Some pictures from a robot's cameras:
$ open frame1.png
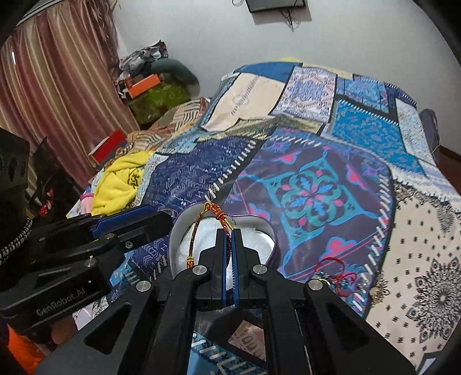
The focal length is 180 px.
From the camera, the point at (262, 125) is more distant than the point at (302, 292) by 0.267 m.
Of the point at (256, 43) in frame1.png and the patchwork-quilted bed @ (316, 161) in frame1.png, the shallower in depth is the patchwork-quilted bed @ (316, 161) in frame1.png.
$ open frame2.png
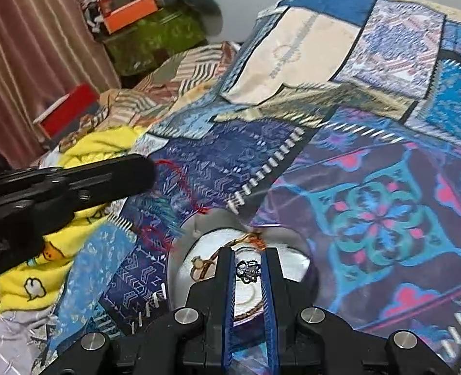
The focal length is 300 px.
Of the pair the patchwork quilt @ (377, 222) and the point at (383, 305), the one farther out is the patchwork quilt @ (377, 222).
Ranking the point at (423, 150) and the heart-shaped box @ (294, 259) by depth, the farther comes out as the point at (423, 150).
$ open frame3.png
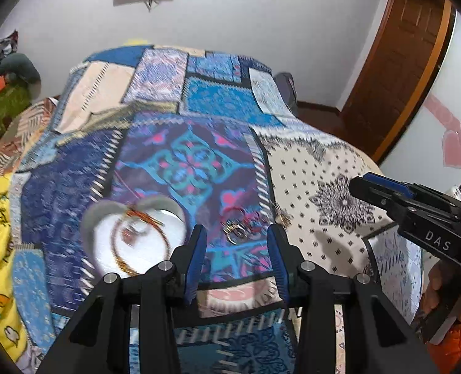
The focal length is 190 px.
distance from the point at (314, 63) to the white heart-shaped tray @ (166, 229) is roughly 1.888 m
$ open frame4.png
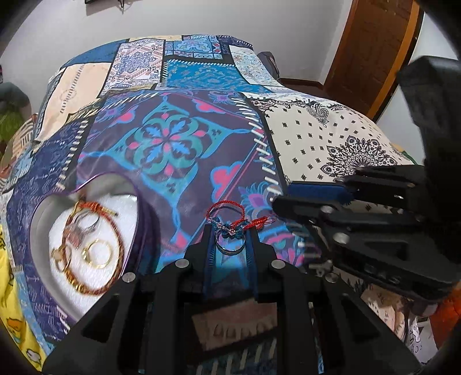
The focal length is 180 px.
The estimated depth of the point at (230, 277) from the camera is 0.111 m.
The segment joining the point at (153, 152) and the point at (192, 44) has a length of 0.554 m.
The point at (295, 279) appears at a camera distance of 0.066 m.
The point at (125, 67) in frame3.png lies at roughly 0.456 m from the camera.
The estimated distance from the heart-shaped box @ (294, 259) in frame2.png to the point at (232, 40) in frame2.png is 1.762 m.
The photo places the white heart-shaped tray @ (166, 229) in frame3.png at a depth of 0.157 m.
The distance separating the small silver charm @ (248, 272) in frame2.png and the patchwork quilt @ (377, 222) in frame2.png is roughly 0.102 m.
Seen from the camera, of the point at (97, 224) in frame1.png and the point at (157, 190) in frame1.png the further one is the point at (157, 190) in frame1.png.
